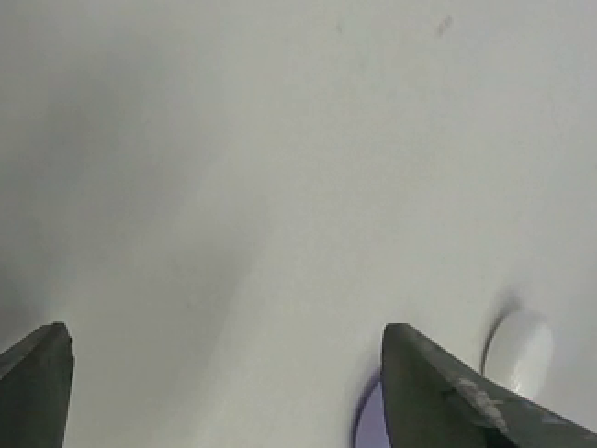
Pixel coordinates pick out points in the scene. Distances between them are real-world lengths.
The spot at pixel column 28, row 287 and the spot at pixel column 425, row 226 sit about 17.1 cm from each other.
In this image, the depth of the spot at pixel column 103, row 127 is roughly 15.4 cm.
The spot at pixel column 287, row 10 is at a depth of 19.5 cm.
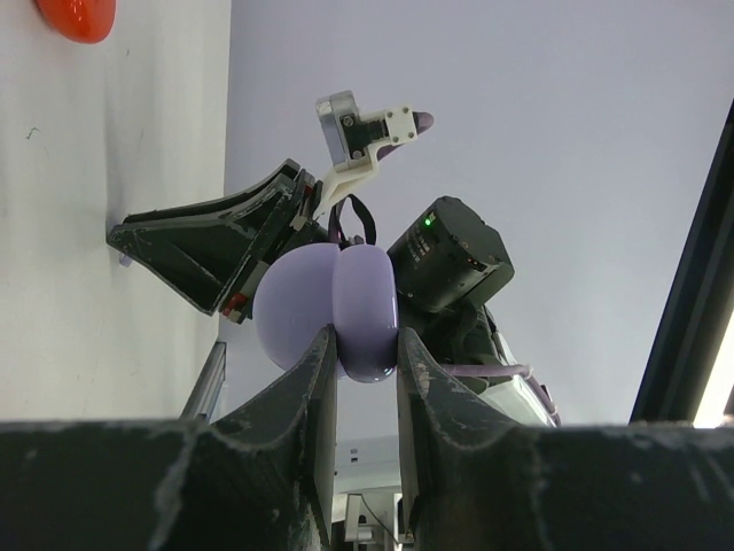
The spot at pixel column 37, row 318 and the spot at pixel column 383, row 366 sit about 17.4 cm from each other.
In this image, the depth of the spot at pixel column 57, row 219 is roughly 21.7 cm.
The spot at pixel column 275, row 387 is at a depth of 9.3 cm.
